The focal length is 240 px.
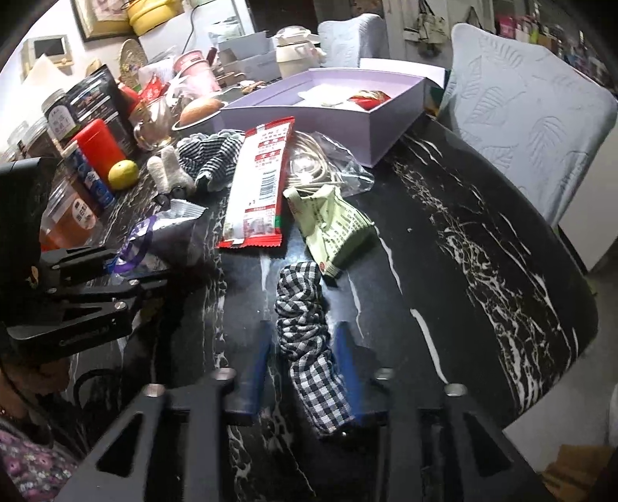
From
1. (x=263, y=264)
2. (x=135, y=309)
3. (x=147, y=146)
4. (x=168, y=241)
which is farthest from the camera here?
(x=147, y=146)

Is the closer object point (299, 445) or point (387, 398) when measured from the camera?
point (387, 398)

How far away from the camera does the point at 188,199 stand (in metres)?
0.244

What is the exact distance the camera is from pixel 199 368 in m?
0.128

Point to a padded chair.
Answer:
(523, 116)

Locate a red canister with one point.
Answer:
[99,147]

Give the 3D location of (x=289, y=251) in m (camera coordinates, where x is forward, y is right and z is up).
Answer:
(0.173, -0.014, -0.001)

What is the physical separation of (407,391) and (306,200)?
0.447 ft

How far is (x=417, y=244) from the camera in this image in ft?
0.516

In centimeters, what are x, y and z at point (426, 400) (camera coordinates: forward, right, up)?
(6.0, 3.8, -4.7)

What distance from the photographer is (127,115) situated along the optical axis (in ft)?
1.163

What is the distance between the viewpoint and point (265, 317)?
144 millimetres

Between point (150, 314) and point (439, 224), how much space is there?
242 millimetres

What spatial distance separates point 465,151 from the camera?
224 millimetres

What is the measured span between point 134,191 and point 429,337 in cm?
43.9

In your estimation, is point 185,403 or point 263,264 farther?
point 263,264

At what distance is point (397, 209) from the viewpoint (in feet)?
0.594

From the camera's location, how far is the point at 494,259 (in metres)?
0.137

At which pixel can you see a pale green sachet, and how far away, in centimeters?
[336, 228], 15.6 centimeters

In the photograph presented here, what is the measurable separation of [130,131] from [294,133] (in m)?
0.457
